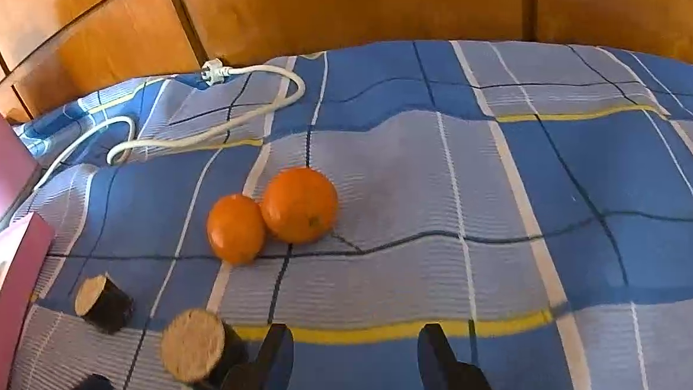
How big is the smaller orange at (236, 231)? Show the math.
Actual span: about 3.9 cm
Edges: (226, 195), (245, 263)
Apparent span = sqrt((245 - 226)^2 + (263 - 195)^2) = 71 px
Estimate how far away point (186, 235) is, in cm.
21.9
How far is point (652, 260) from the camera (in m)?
0.141
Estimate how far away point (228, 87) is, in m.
0.334
